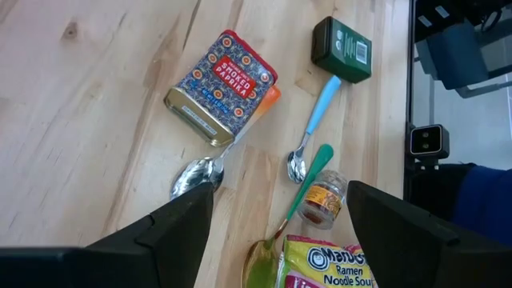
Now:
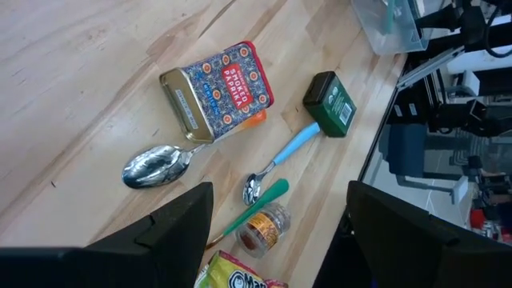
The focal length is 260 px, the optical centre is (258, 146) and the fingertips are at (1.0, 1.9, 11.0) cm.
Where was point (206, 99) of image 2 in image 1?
[210, 102]
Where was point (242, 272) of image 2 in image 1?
[318, 247]
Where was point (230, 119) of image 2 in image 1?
[241, 111]
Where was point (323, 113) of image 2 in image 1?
[337, 62]
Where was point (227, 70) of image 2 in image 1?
[218, 67]
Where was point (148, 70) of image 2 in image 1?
[152, 99]
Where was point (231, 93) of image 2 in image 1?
[232, 86]
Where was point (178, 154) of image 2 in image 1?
[211, 163]
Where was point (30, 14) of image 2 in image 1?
[38, 100]
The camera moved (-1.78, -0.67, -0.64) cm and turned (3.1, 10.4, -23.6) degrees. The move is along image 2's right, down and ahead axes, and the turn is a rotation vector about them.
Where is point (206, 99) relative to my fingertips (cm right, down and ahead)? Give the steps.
Same point in image 1: (210, 102)
Lens distortion: small
Without the rotation = (210, 102) rotated by (-3.1, -10.4, 23.6) degrees = (181, 89)
Disparity in x = 181 − 206 = -25 px
Pixels from centre = 181 − 258 = -77 px
Depth = (focal length × move right − pixels from centre × move ahead) ÷ disparity = (260 × (-1.78) − (-77) × (-0.64)) ÷ (-25) = (-462.8 − 49.28) ÷ (-25) = -512.08 ÷ (-25) = 20.5 cm
Right of the camera = (x − centre x) × depth ÷ focal length = (206 − 258) × 20.5 ÷ 260 = -4.1 cm
Down from the camera = (y − centre y) × depth ÷ focal length = (99 − 146) × 20.5 ÷ 260 = -3.7 cm
Offset = (right, down, depth) − fingertips = (-4.1, -3.7, 20.5) − (1.0, 1.9, 11.0) = (-5.1, -5.6, 9.5) cm
Would the fingertips close on that exact spot? no
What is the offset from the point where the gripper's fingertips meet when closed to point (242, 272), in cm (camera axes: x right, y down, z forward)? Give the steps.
Same point in image 1: (318, 247)
Lens distortion: small
Without the rotation = (318, 247) rotated by (-3.1, -10.4, 23.6) degrees = (223, 268)
Disparity in x = 223 − 242 = -19 px
Pixels from centre = 223 − 258 = -35 px
Depth = (focal length × move right − pixels from centre × move ahead) ÷ disparity = (260 × (-1.78) − (-35) × (-0.64)) ÷ (-19) = (-462.8 − 22.4) ÷ (-19) = -485.2 ÷ (-19) = 25.5 cm
Right of the camera = (x − centre x) × depth ÷ focal length = (242 − 258) × 25.5 ÷ 260 = -1.6 cm
Down from the camera = (y − centre y) × depth ÷ focal length = (272 − 146) × 25.5 ÷ 260 = 12.4 cm
Offset = (right, down, depth) − fingertips = (-1.6, 12.4, 25.5) − (1.0, 1.9, 11.0) = (-2.6, 10.5, 14.5) cm
Would the fingertips close on that exact spot? no
